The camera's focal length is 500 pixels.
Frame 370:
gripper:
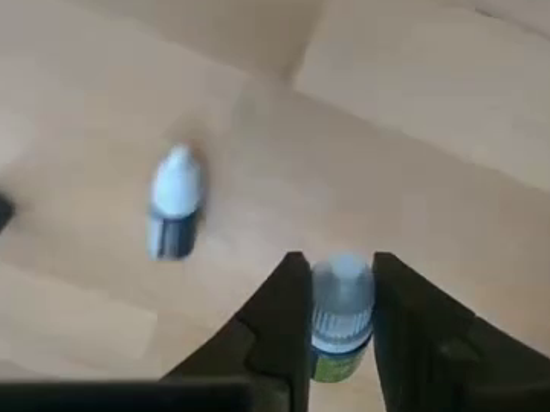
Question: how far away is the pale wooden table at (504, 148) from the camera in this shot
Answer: 16.5 centimetres

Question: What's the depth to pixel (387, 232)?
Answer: 19.7 centimetres

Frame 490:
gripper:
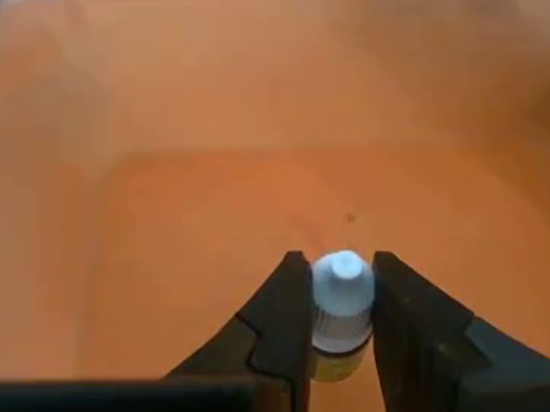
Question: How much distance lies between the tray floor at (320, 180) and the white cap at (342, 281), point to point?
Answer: 9.1 centimetres

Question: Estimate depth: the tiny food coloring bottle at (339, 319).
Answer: 9.2 centimetres

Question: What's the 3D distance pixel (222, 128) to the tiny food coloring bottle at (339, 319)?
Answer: 10.7 centimetres

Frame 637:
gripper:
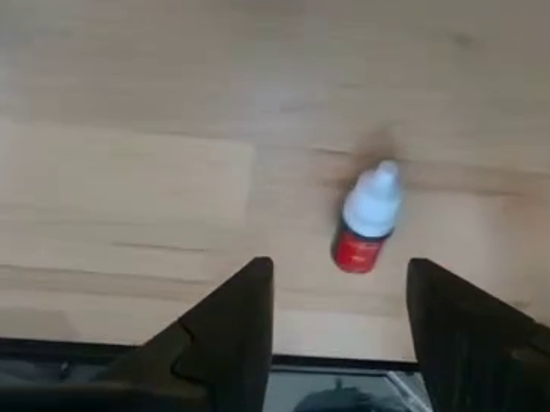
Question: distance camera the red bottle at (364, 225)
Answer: 15.7 centimetres

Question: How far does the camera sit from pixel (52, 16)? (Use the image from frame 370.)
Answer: 16.1 centimetres

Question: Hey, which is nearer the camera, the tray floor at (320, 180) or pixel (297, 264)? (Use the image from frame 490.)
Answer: pixel (297, 264)

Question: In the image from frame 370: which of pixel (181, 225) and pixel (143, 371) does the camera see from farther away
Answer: pixel (143, 371)

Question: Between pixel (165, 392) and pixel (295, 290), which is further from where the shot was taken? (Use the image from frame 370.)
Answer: pixel (295, 290)

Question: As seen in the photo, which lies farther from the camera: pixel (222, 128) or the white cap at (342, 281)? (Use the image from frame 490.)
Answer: pixel (222, 128)

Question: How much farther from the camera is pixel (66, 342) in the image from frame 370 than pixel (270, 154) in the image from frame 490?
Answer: 9.9 centimetres

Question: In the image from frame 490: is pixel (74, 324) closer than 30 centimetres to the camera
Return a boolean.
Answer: true

